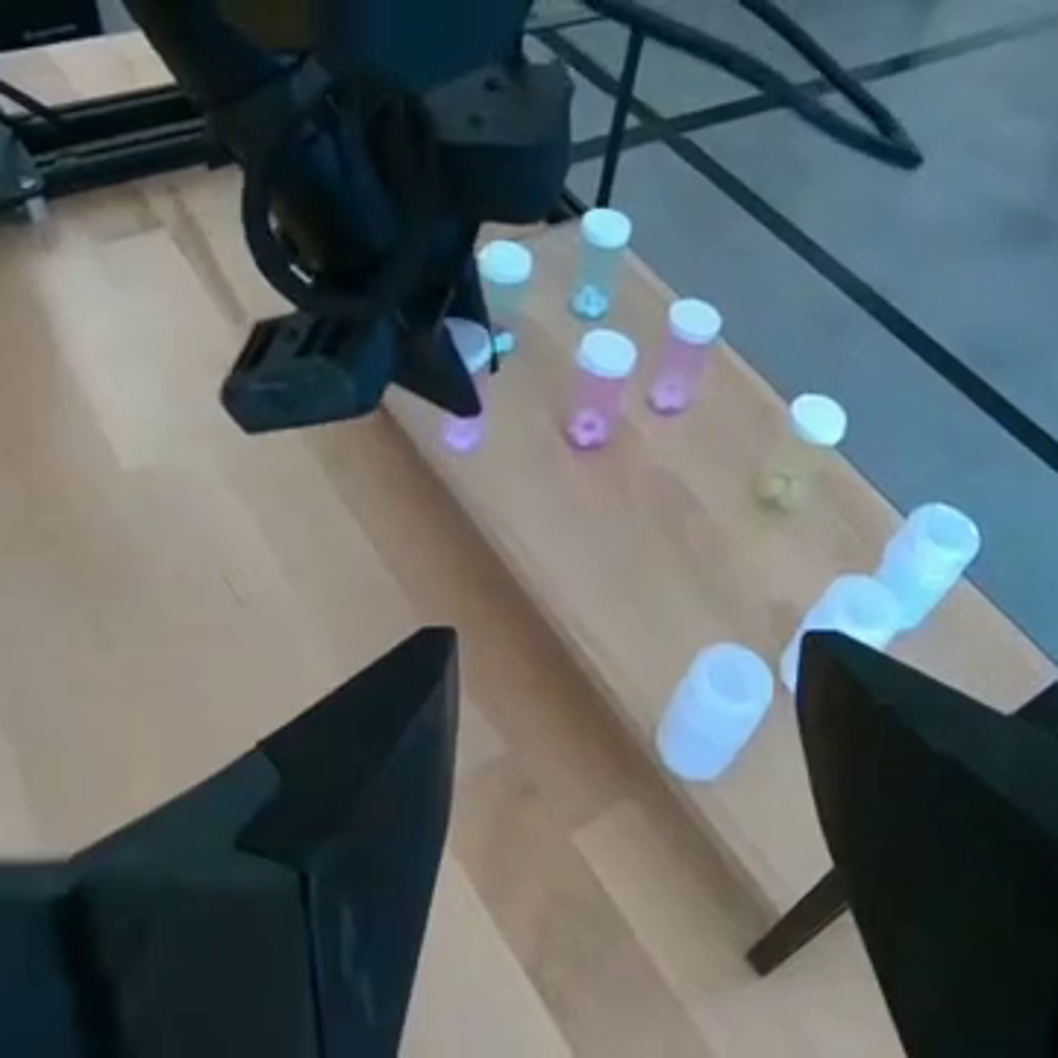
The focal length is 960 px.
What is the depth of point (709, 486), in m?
0.495
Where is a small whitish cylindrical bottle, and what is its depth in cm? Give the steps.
Pixel: (724, 695)
Edges: (676, 690), (751, 735)
Span in pixels = √((751 - 676)² + (735 - 690)²) = 87 px
Real span ≈ 3.3 cm
Distance from the camera = focal length × real span / span in pixels = 960 × 3.3 / 87 = 36.4 cm
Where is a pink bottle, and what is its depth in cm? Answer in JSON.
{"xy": [462, 439], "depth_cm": 48.8}
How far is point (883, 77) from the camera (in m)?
2.746
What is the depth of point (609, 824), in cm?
42.6
